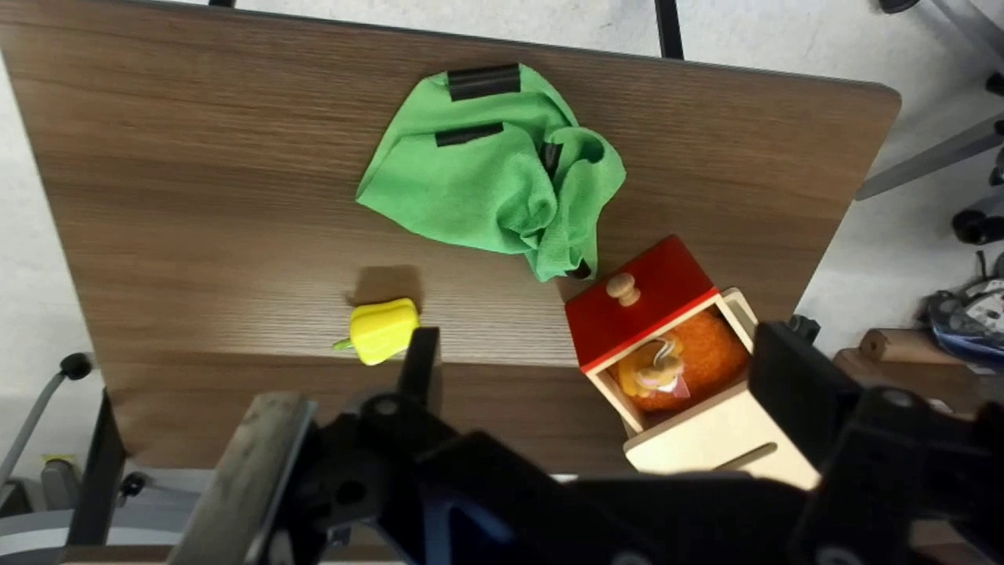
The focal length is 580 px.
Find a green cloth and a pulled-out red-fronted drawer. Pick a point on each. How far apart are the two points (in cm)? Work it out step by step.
Green cloth: pixel (471, 187), depth: about 43.1 cm
Pulled-out red-fronted drawer: pixel (660, 286), depth: about 45.1 cm
Gap in the image plane: about 16.4 cm
Depth gap = 45.1 - 43.1 = 2.0 cm
Straight-line distance = sqrt(gap in the image plane^2 + depth gap^2) = sqrt(16.4^2 + 2.0^2) = 16.5 cm
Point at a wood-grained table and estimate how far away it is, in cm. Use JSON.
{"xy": [195, 195], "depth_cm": 44.0}
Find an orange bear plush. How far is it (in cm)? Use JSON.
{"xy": [706, 353], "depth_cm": 46.4}
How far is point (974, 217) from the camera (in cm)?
134.4
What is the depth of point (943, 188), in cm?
133.7
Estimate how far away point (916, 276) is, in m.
1.477
